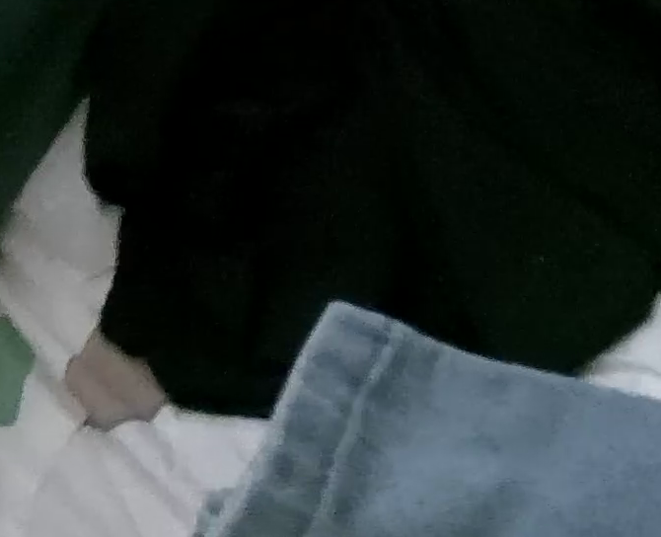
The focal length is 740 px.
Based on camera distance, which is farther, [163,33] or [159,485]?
[163,33]

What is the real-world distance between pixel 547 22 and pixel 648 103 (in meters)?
0.048

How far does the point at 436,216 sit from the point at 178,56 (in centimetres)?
11.7

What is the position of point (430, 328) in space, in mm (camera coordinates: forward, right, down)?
(231, 32, 19)

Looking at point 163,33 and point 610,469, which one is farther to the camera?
point 163,33

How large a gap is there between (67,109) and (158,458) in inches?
5.96

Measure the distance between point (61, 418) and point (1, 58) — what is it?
0.445 ft

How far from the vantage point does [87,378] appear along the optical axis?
0.248 meters

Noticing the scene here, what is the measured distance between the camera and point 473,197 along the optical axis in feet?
0.780

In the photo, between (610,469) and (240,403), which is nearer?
(610,469)

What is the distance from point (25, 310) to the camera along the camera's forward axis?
0.890 feet

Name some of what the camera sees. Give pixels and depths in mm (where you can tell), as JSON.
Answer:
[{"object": "black garment", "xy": [414, 130], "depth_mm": 246}, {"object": "stitched hem", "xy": [335, 426]}]

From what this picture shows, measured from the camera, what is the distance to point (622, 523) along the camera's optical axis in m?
0.163

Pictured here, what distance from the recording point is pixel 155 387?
0.243 m

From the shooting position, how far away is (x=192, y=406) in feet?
0.772

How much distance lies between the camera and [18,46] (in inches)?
10.00

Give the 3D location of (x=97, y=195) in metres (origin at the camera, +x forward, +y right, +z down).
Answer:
(0.274, -0.092, -0.031)

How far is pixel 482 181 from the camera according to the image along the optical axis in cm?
23.9
